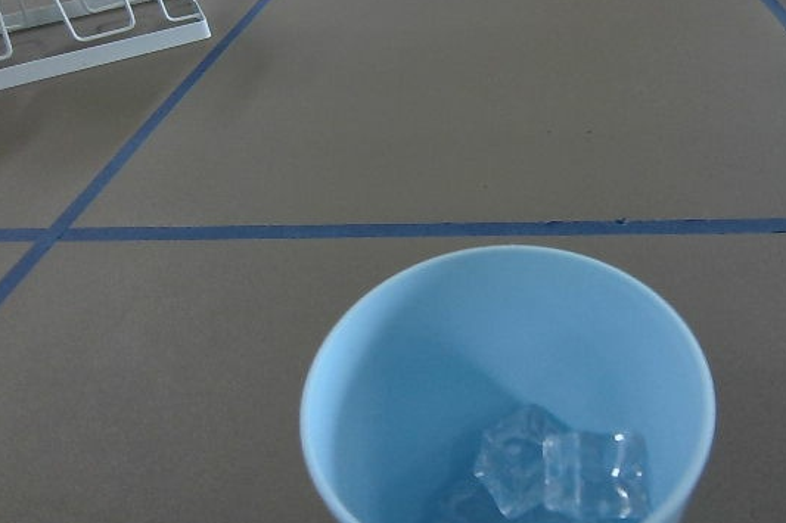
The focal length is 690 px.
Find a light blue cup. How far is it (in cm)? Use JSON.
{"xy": [480, 333], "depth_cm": 17.0}
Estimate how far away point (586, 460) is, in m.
0.164
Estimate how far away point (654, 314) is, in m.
0.144
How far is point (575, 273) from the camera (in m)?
0.156
